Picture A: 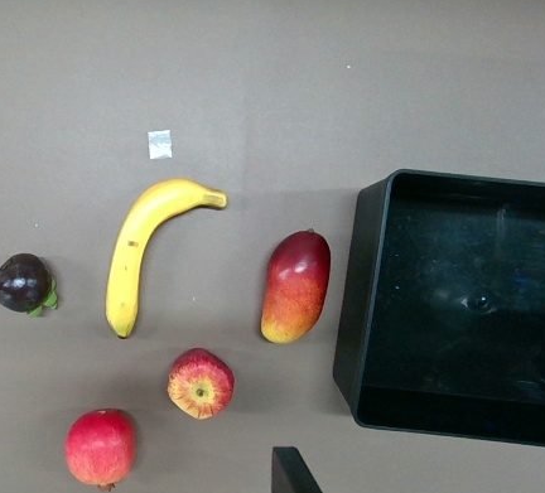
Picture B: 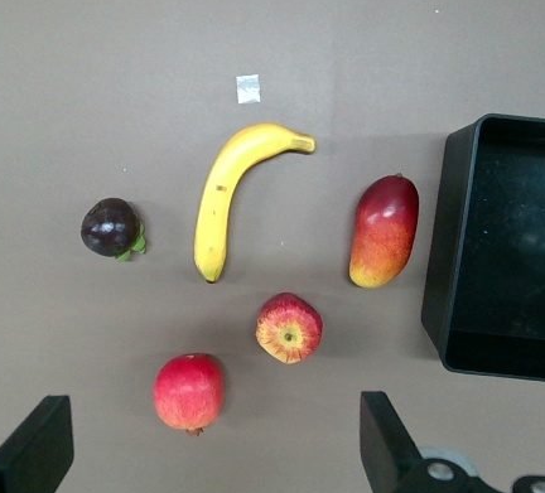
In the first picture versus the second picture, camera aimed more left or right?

right

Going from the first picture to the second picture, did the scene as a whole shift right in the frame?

yes

